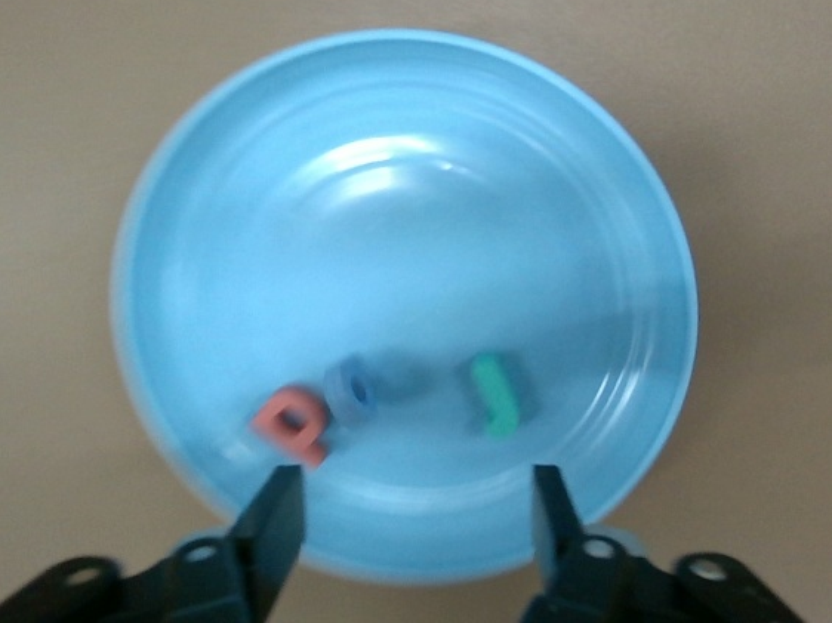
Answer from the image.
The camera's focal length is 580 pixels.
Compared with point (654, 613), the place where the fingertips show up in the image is higher.
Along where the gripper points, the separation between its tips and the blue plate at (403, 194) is 4.6 centimetres.
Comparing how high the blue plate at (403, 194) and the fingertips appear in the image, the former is higher.
